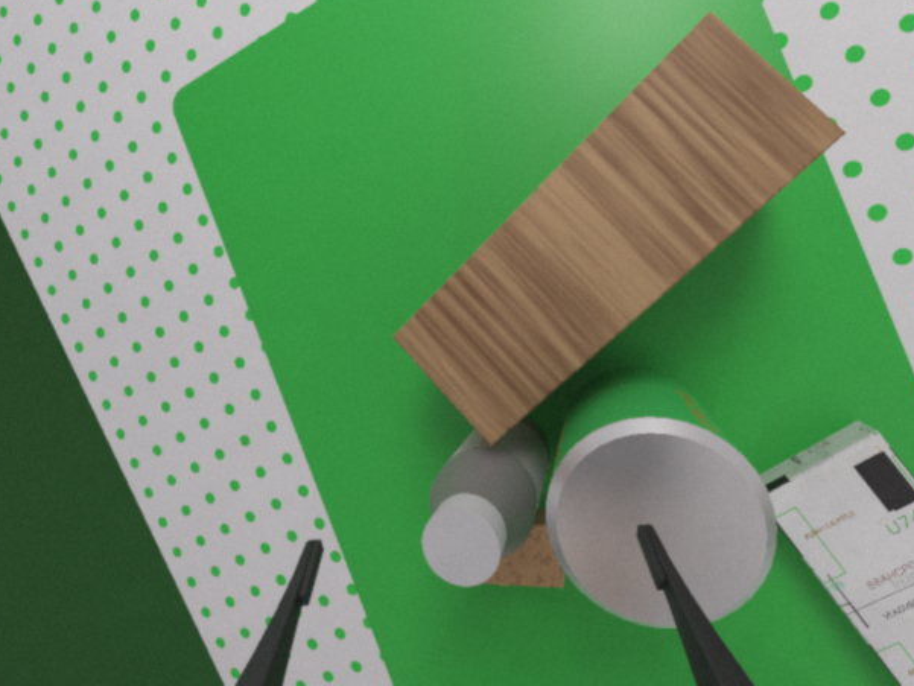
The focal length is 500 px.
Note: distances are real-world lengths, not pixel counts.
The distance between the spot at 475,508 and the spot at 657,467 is 2.6 inches.
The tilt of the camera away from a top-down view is 17 degrees.
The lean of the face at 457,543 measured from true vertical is 90 degrees.
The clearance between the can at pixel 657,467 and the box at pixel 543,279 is 0.6 inches.
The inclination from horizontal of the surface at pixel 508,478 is 66 degrees.
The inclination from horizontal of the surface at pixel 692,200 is 0 degrees.
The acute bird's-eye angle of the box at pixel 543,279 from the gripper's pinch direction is 41 degrees.
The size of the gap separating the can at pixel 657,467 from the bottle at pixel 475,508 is 0.4 inches.
